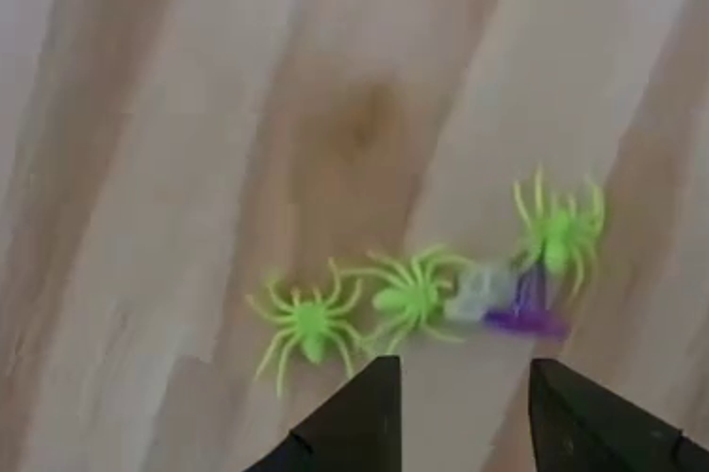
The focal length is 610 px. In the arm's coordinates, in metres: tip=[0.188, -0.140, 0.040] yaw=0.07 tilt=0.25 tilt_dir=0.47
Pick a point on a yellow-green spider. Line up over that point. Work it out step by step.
Yellow-green spider: pixel (564, 231)
Spot straight below the gripper: (410, 308)
Gap right in the image ≈ 0.040 m
Gap up in the image ≈ 0.017 m
Image right, in the arm's axes = (cos(yaw), sin(yaw)) = (cos(0.07), sin(0.07)) = (0.998, 0.070)
Image up, in the arm's axes = (-sin(yaw), cos(yaw)) = (-0.070, 0.998)
Move = gap right * image right + gap up * image up = 0.040 * (0.998, 0.070) + 0.017 * (-0.070, 0.998) = (0.039, 0.020) m
Goal = tip + move = (0.188, -0.140) + (0.039, 0.020) = (0.227, -0.120) m
Length of the move = sqrt(0.039^2 + 0.020^2) = 0.044 m
Already lined up (within 0.02 m)? 0.044 >= 0.02, so no
